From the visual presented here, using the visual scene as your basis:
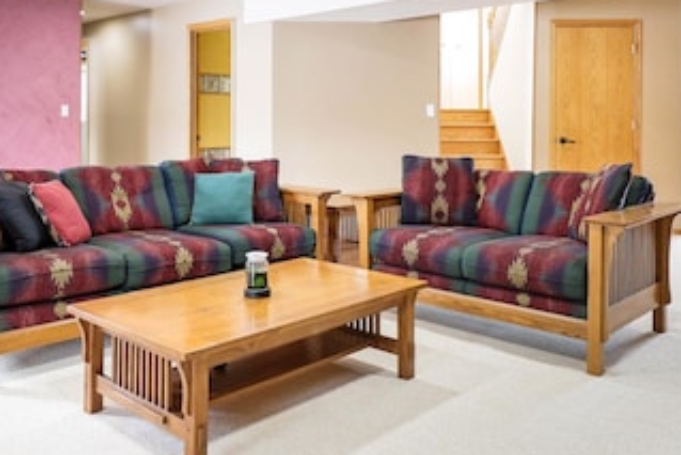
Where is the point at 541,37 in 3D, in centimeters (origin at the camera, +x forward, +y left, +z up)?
(707, -203, 194)

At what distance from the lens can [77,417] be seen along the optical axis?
2685mm

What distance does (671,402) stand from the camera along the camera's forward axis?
2.97 metres

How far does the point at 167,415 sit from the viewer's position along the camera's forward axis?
7.91 ft

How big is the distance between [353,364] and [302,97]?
3407 mm

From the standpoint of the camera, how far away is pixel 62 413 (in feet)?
8.92

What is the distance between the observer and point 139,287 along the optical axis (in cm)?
339

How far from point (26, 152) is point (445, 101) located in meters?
5.25

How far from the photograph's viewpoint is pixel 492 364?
335 cm

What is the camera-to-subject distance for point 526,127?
7.58 metres

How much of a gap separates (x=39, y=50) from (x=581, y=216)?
520 cm

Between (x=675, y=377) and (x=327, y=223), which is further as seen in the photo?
(x=327, y=223)

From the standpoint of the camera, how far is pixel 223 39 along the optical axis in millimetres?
7825

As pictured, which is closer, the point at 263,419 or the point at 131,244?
the point at 263,419

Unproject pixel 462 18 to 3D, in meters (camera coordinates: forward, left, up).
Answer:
(9.43, -1.65, 2.87)

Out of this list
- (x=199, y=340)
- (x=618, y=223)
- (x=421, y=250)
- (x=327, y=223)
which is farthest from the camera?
(x=327, y=223)

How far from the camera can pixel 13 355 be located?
11.1ft

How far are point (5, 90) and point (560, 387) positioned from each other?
5.47 metres

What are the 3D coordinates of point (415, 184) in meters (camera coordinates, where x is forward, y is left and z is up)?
(4.31, -0.45, 0.27)

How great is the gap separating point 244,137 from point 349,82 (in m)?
1.09

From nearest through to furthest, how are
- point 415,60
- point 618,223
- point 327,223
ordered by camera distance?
point 618,223 → point 327,223 → point 415,60

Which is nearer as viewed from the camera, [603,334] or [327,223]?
[603,334]

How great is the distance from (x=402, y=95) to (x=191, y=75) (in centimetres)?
213
